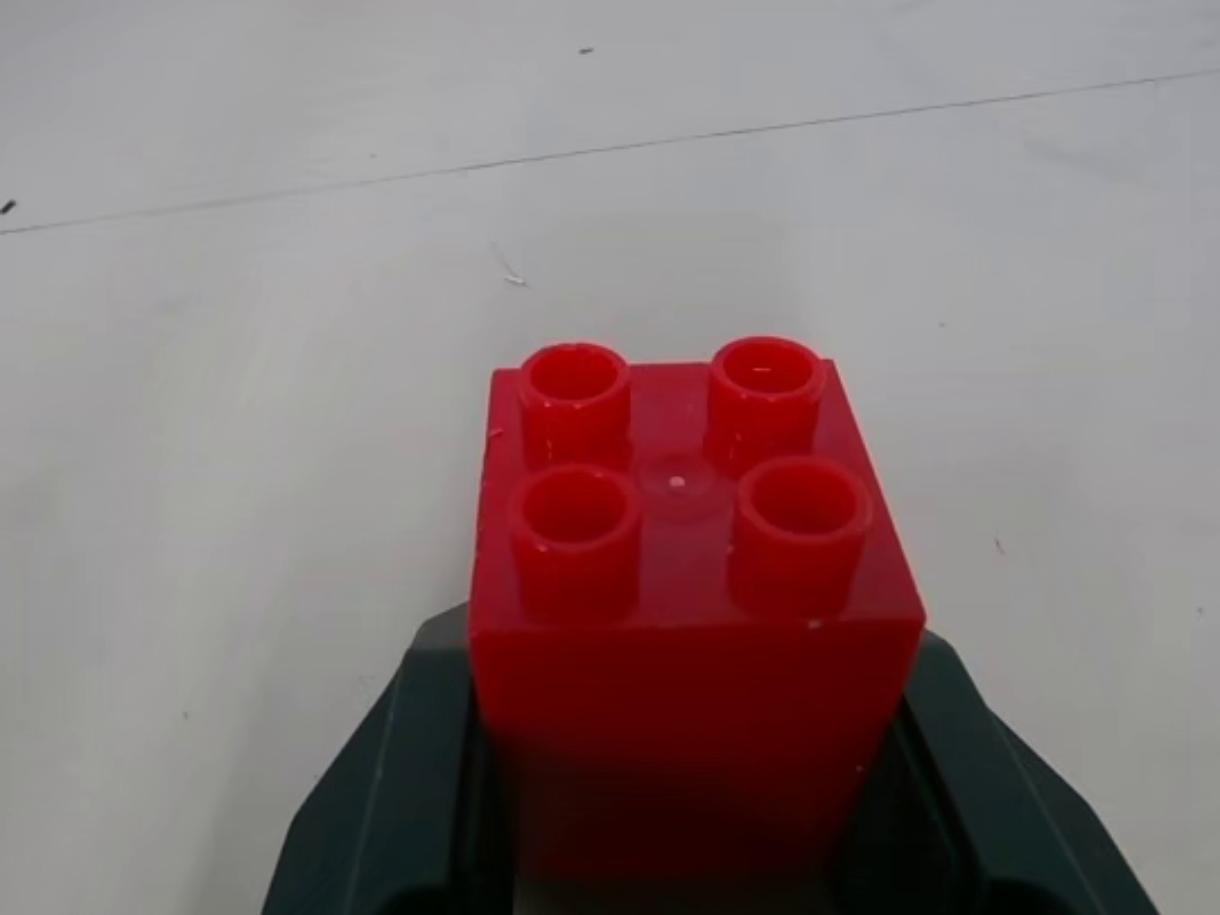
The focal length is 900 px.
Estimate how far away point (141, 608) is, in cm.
11.1
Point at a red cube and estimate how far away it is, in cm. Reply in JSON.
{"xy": [699, 608], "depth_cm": 6.1}
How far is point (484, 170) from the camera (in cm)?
17.8
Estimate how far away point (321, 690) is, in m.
0.10
